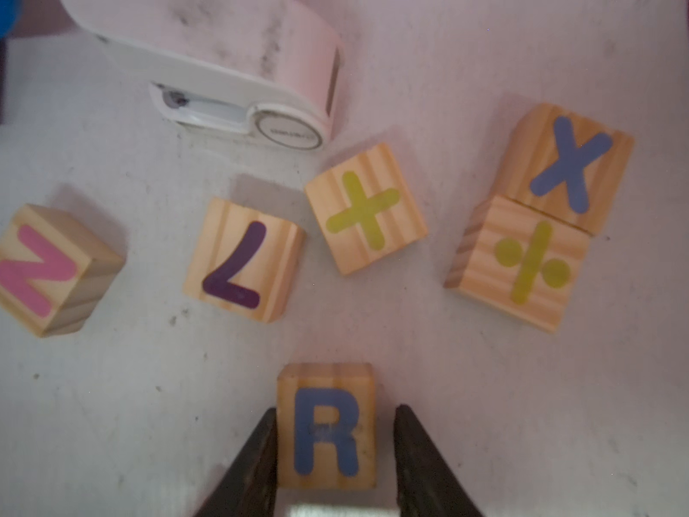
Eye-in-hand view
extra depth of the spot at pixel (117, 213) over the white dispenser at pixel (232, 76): 31 mm
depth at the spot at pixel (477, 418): 99 mm
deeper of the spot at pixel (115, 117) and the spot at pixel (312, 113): the spot at pixel (115, 117)
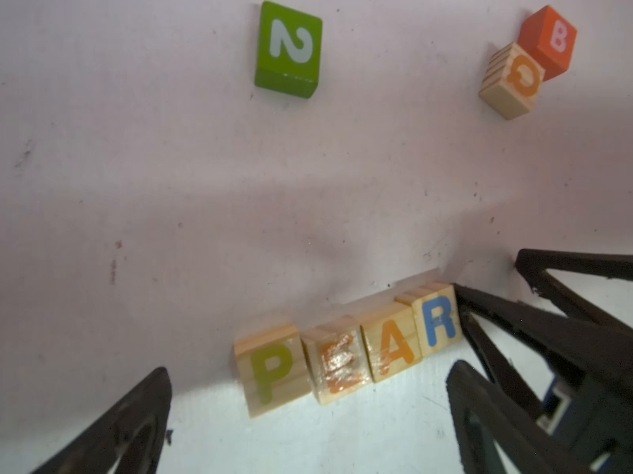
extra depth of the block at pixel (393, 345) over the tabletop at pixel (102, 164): 33 mm
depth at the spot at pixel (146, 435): 80 mm
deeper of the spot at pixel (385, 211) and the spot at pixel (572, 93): the spot at pixel (572, 93)
